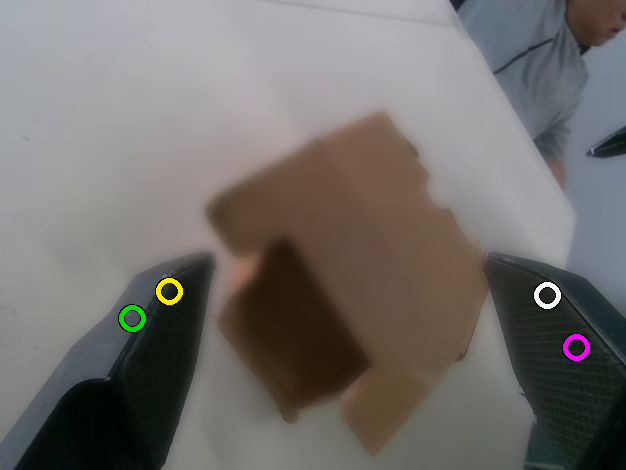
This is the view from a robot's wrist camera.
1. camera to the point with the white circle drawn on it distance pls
Estimated at 74 millimeters.
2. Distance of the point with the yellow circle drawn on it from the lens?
Roughly 71 millimeters from the viewpoint.
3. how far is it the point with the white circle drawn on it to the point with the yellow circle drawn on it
About 72 millimeters apart.
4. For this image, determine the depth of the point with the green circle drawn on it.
Estimated at 64 millimeters.
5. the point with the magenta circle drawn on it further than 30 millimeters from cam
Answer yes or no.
yes
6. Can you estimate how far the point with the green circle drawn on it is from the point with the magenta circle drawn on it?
They're about 76 millimeters apart.
